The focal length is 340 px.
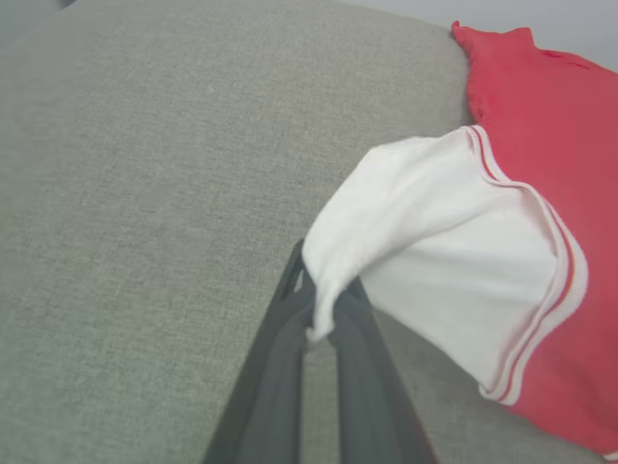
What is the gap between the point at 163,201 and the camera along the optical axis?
19.6cm

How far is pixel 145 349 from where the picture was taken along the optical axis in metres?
0.161

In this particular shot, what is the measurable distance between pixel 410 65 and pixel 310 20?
118 mm

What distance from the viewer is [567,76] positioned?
327 millimetres

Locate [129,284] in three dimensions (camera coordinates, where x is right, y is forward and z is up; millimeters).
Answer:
(-90, 173, -26)

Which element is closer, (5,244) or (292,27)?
(5,244)

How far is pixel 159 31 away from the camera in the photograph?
297 mm

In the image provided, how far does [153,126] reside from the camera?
0.742ft

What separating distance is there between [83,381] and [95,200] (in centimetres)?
9.5

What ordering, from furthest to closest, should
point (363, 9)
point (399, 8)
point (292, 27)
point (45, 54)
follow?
point (399, 8) → point (363, 9) → point (292, 27) → point (45, 54)

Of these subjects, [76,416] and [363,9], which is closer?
[76,416]

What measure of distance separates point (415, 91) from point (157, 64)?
0.209 meters

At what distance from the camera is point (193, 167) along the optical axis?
0.210 metres

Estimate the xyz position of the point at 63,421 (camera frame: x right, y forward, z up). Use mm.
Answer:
(-104, 146, -80)

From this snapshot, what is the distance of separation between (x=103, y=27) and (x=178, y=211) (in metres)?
0.232

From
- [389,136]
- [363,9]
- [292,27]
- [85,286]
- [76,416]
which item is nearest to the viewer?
[76,416]

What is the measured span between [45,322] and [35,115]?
0.494 ft

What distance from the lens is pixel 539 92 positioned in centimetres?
29.9

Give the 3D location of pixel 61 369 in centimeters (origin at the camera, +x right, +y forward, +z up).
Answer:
(-11.0, 15.4, -6.1)

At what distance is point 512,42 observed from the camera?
1.165 ft

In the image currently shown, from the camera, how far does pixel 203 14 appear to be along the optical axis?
324 millimetres

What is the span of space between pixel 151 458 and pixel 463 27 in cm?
46.1

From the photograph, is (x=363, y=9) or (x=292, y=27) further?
(x=363, y=9)
